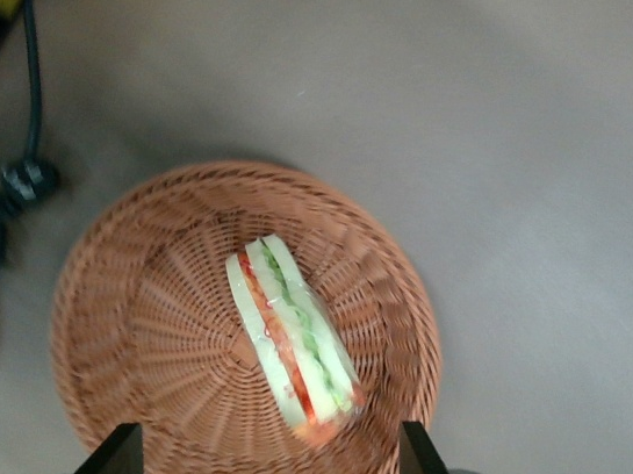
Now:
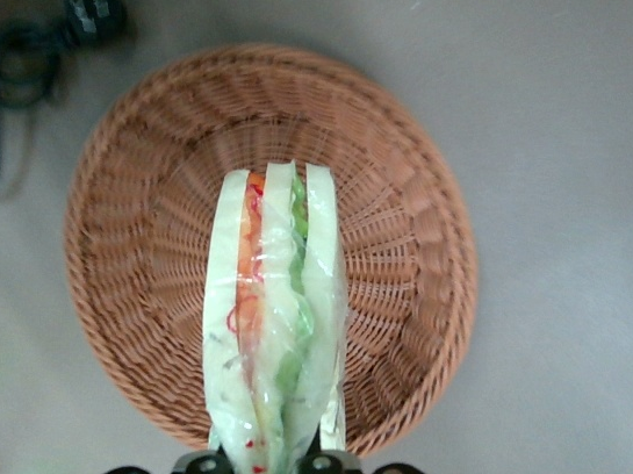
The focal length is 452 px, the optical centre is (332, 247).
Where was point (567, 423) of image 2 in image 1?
[550, 391]
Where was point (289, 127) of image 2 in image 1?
[230, 222]
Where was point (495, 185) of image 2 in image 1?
[417, 213]
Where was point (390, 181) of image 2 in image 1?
[330, 240]
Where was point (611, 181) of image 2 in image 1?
[506, 181]
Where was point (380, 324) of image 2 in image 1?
[364, 363]
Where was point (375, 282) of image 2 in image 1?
[347, 328]
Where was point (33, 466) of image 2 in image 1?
out of view
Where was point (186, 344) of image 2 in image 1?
[197, 443]
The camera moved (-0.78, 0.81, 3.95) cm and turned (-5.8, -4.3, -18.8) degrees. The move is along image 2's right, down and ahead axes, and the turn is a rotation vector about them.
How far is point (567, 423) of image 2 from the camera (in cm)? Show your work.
Same point in image 1: (550, 391)
Lens distortion: small
Corrected for the turn = (550, 391) rotated by (5.8, 4.3, 18.8) degrees = (533, 414)
Disparity in x = 533 - 567 = -34 px
Pixels from centre = 533 - 332 = 201 px
Depth = (focal length × move right - pixels from centre × move ahead) / disparity = (452 × (-0.78) - 201 × 3.95) / (-34) = (-352.56 - 793.95) / (-34) = -1146.51 / (-34) = 33.7 cm
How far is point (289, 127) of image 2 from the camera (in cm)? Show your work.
Same point in image 1: (230, 222)
Lens distortion: small
Corrected for the turn = (230, 222) rotated by (5.8, 4.3, 18.8) degrees = (284, 151)
Disparity in y = 151 - 127 = 24 px
Pixels from centre = 151 - 247 = -96 px
Depth = (focal length × move down - pixels from centre × move ahead) / disparity = (452 × 0.81 - (-96) × 3.95) / 24 = (366.12 - (-379.2)) / 24 = 745.32 / 24 = 31.1 cm
